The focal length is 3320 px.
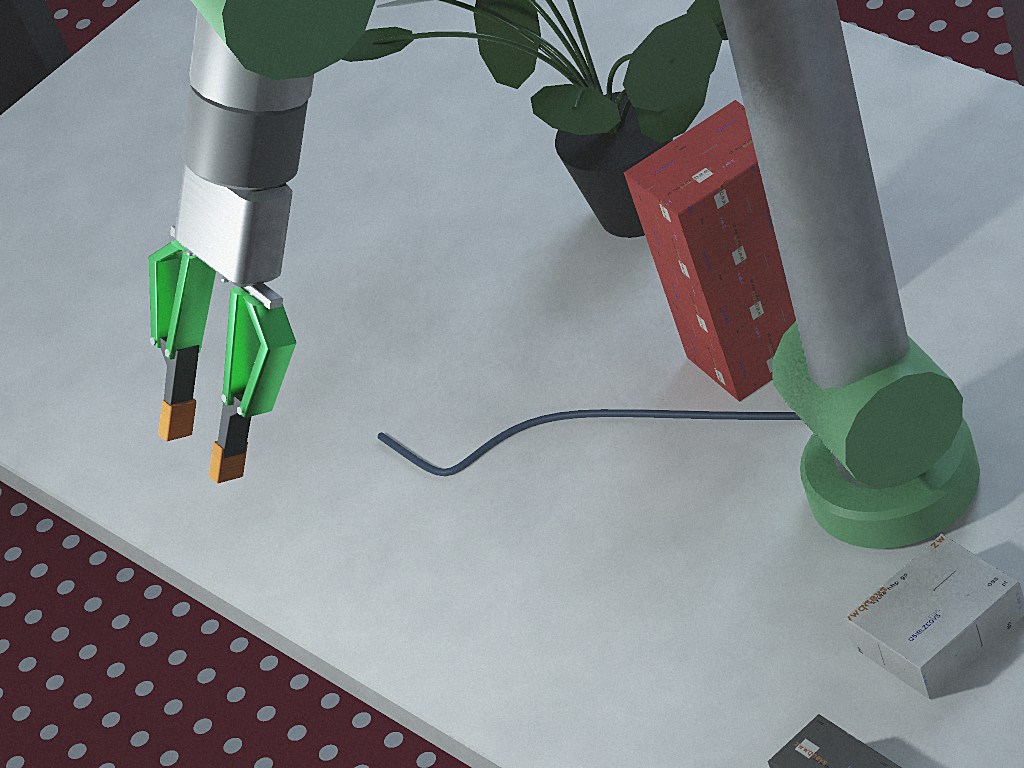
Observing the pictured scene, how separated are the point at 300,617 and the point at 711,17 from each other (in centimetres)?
53.4

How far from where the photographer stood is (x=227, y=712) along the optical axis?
3.557 m

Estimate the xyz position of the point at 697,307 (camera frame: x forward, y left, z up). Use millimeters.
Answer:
(2260, -126, 52)

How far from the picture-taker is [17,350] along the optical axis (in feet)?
8.417

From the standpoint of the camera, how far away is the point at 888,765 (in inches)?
78.43

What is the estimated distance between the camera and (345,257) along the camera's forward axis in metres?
2.534

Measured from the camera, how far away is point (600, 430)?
2321mm

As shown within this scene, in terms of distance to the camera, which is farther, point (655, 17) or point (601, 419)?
point (655, 17)

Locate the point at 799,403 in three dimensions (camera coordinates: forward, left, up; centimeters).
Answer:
(213.9, -18.5, -1.3)

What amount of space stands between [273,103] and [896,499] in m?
0.567

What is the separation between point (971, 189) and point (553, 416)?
1.139 ft

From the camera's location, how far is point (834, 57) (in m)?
1.935

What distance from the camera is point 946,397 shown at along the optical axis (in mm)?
2108

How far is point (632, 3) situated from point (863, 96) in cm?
25.0

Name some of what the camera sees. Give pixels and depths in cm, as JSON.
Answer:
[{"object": "box", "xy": [935, 615], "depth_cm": 207.4}]

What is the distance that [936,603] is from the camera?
2081 millimetres

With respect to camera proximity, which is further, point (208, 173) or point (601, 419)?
point (601, 419)

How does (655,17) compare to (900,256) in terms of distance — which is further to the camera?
(655,17)
